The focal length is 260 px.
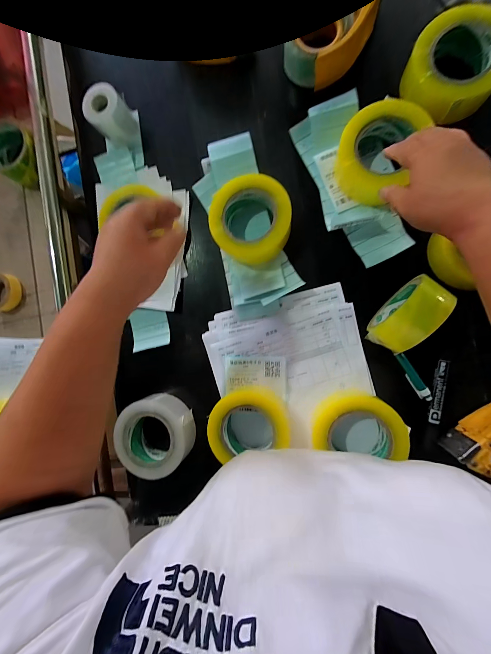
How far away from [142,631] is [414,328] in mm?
357

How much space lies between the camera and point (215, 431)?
1.386 feet

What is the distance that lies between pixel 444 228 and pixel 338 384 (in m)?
0.260

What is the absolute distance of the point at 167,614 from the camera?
0.469 ft

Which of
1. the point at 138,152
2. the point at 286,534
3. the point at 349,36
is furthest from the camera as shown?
the point at 138,152

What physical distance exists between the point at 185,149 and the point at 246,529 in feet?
1.859

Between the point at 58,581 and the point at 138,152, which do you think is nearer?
the point at 58,581

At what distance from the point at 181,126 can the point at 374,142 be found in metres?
0.339

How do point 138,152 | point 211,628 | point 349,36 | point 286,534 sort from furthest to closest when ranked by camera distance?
1. point 138,152
2. point 349,36
3. point 286,534
4. point 211,628

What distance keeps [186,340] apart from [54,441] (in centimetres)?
27.5

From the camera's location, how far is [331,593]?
16.5 cm

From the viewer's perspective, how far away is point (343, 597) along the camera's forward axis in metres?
0.162

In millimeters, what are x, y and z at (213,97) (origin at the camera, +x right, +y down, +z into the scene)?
(-59, -417, 479)

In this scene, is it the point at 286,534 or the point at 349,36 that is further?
the point at 349,36

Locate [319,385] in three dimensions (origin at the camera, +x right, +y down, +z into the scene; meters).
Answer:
(0.123, 0.097, 0.437)

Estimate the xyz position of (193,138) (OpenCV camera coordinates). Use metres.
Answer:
(-0.094, -0.344, 0.483)

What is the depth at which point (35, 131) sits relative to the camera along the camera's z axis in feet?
1.511

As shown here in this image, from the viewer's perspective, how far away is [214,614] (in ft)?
0.496

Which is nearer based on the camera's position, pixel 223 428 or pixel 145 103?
pixel 223 428

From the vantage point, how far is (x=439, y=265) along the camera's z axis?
404 mm

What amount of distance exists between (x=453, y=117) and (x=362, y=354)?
0.379m

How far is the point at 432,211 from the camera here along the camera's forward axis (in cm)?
26.6

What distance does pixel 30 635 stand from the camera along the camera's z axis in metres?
0.138
